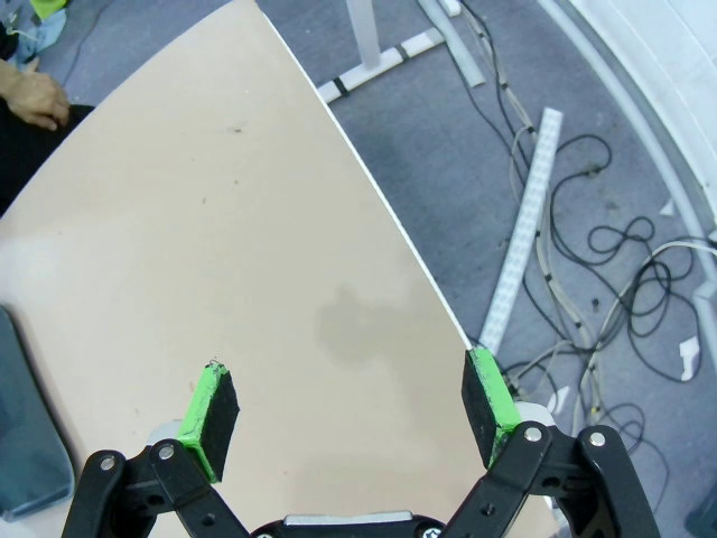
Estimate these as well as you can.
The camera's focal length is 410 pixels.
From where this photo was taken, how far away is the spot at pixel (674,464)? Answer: The distance between the lens and the spot at pixel (674,464) is 85.0 cm.
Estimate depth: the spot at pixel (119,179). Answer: Looking through the camera, the spot at pixel (119,179) is about 35.7 cm away.
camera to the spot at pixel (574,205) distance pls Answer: The distance from the camera to the spot at pixel (574,205) is 95.6 cm.
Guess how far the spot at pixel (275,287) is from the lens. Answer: The estimated depth of the spot at pixel (275,287) from the camera is 32.3 cm.
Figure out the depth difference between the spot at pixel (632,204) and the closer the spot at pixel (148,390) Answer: The depth gap between the spot at pixel (148,390) and the farther spot at pixel (632,204) is 59.6 cm.
